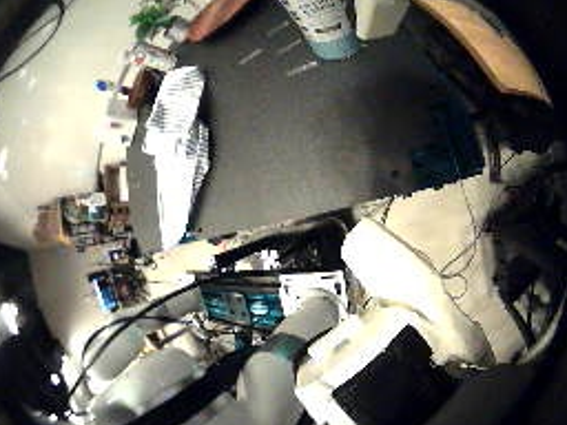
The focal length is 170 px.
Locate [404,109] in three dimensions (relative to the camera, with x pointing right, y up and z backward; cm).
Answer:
(14.8, 12.5, -15.6)

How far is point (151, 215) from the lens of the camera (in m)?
0.500

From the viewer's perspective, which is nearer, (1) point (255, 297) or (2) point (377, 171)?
(2) point (377, 171)

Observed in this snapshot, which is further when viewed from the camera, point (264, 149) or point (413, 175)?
point (264, 149)

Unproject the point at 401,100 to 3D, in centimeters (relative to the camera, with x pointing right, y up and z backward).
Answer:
(14.7, 13.7, -15.5)

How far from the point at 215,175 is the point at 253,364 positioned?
31.9 cm

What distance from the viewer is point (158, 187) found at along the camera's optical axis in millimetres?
422

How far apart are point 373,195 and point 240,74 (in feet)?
1.080

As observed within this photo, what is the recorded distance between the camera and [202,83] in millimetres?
298

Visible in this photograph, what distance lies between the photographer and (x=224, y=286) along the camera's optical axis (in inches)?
17.05

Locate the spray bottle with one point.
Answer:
(313, 3)

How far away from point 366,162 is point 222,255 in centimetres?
51.2

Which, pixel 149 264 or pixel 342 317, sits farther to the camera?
pixel 149 264

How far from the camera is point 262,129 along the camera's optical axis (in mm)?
254

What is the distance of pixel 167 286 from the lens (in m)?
2.284

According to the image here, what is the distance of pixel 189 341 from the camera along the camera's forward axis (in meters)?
2.100

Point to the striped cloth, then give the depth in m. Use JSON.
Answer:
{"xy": [178, 147], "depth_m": 0.281}

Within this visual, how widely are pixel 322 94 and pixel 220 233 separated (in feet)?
0.979

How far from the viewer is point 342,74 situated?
0.608 ft
